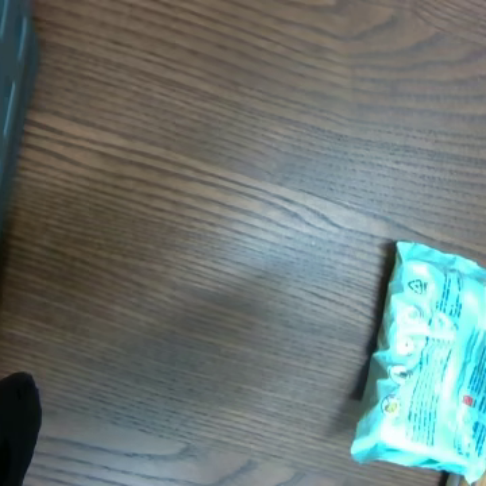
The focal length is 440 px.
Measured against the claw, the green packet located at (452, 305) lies right.
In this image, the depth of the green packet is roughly 25 cm.
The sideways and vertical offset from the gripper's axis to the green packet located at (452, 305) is 11 cm right and 7 cm down.
